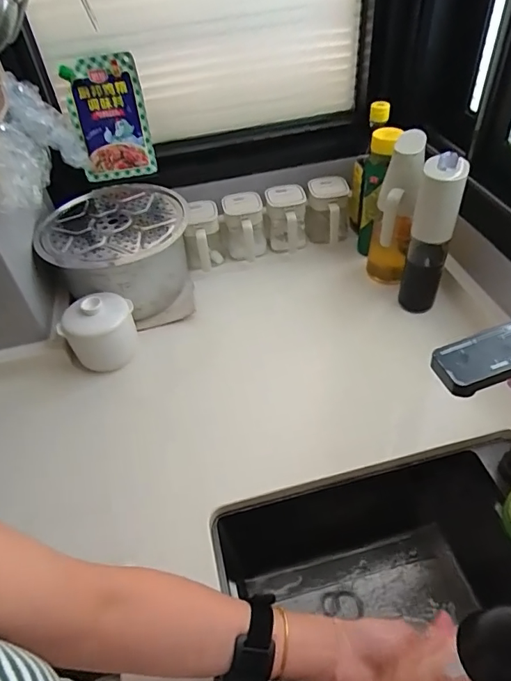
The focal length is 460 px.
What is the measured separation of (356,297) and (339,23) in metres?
0.505

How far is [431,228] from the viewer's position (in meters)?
0.670

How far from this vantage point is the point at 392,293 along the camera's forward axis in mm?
811

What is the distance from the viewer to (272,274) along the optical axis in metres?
0.897

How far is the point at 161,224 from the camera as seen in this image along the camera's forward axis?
75.1 cm

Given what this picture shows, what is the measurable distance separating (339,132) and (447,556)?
808 mm

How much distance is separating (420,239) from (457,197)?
0.075m

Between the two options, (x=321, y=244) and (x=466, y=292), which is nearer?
(x=466, y=292)

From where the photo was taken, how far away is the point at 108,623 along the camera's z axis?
1.148ft

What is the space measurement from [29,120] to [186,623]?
2.202ft

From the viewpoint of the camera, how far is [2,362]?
71.6cm

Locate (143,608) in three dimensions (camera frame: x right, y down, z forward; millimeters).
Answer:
(-90, 215, 369)

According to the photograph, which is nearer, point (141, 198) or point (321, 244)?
point (141, 198)

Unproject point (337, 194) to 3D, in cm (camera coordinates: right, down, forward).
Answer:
(15.7, -28.0, 88.4)

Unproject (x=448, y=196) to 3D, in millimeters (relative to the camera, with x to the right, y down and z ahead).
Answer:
(269, -201, 641)

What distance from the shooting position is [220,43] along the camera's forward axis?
0.772m

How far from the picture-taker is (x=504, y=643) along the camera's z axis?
0.296 metres

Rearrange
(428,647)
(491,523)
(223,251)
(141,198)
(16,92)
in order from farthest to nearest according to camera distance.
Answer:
(223,251)
(141,198)
(491,523)
(16,92)
(428,647)

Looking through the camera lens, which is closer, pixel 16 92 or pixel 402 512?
pixel 16 92

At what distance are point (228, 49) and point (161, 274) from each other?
0.404m

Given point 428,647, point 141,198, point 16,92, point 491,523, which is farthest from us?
point 141,198

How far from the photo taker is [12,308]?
2.270 ft

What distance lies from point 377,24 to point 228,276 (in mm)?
539
